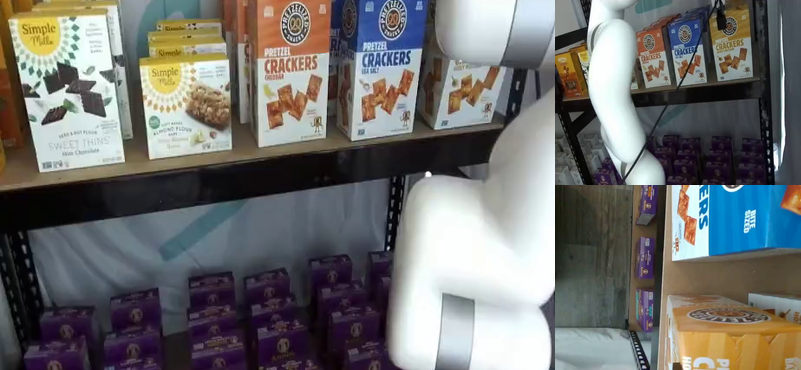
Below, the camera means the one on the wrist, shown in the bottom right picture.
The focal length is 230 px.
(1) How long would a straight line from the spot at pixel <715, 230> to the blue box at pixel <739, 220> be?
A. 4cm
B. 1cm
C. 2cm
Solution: A
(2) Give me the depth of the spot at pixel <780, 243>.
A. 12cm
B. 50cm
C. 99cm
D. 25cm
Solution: A
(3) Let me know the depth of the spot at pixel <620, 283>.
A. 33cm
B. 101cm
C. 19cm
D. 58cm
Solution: B
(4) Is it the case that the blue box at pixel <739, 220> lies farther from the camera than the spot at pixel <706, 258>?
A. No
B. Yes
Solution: A
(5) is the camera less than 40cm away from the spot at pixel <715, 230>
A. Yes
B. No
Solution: A
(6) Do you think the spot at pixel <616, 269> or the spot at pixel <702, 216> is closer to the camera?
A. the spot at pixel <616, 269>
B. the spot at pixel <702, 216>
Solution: B
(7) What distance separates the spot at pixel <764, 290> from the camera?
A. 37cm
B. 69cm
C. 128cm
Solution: A
